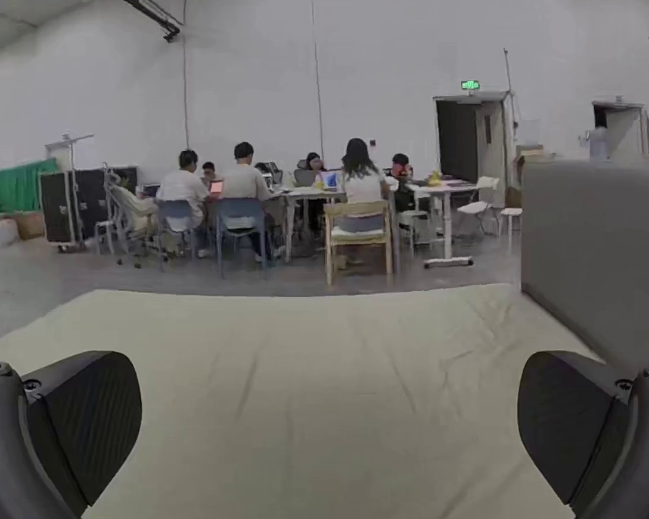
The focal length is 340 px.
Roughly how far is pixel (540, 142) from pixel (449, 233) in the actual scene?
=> 4.41 metres.
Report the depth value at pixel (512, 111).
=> 5.42 metres.
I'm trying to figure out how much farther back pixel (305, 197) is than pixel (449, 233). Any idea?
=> 0.51 metres.
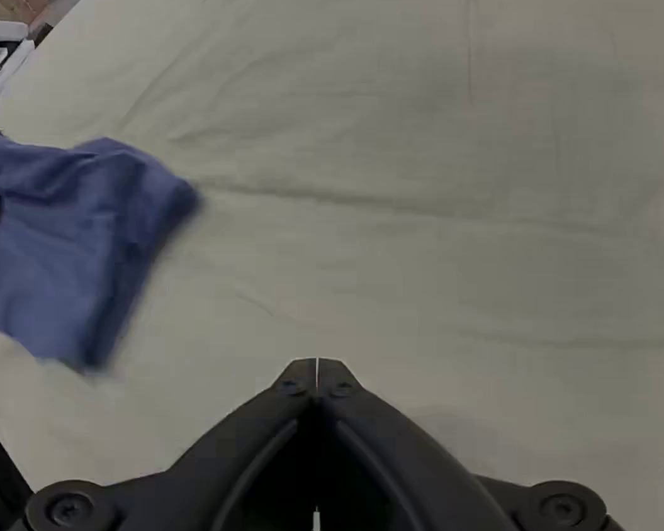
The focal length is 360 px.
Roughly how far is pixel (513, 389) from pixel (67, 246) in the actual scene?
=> 0.37 metres.
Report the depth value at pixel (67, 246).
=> 0.28 metres.
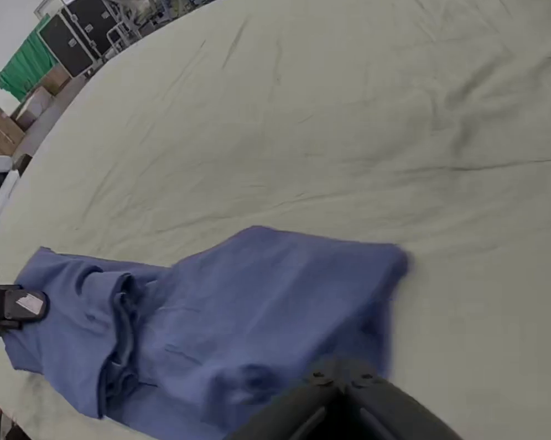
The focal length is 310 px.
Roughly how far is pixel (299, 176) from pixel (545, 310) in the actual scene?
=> 0.26 metres.
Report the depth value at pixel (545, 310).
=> 0.15 metres.
